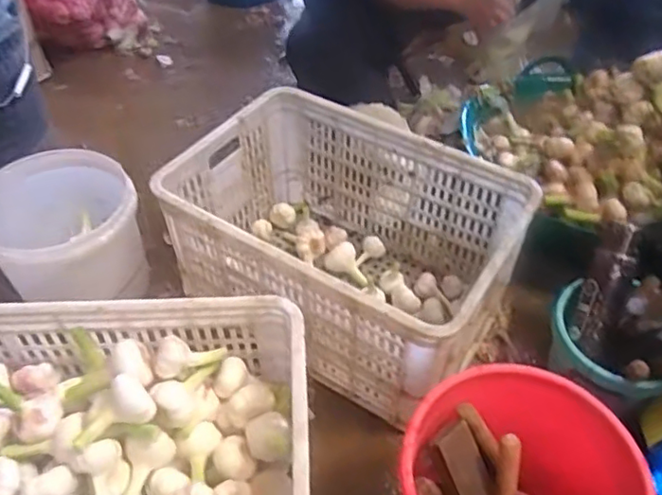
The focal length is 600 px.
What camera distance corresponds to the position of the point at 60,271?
950 mm

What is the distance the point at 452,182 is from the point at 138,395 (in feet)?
2.004

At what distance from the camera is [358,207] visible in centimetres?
120.2

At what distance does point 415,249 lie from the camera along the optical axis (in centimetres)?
118.5

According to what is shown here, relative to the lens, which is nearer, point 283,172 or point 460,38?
point 283,172

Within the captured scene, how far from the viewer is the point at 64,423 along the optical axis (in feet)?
2.518

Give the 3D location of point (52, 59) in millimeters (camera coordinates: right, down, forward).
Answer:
(-778, -527, 1686)

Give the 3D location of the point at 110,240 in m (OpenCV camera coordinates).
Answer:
(-0.353, -0.011, 0.963)

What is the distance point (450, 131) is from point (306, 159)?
403mm

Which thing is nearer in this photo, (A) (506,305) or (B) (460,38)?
(A) (506,305)

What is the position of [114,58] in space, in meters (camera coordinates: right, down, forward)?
(-0.625, -0.546, 1.732)

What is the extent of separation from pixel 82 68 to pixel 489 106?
114.9 centimetres

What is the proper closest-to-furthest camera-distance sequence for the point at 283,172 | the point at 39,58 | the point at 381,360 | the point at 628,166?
the point at 381,360 → the point at 628,166 → the point at 283,172 → the point at 39,58

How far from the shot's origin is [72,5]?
1.602 m

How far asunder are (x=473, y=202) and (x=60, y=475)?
2.408 ft

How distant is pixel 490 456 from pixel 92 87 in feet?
4.812

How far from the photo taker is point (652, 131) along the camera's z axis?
43.58 inches

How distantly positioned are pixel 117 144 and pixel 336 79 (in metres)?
0.575

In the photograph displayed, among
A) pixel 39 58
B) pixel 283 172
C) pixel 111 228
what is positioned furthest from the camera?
pixel 39 58

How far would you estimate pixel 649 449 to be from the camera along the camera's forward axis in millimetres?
876

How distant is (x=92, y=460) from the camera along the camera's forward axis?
70.8 centimetres

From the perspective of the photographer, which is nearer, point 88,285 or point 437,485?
point 437,485

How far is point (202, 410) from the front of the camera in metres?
0.789
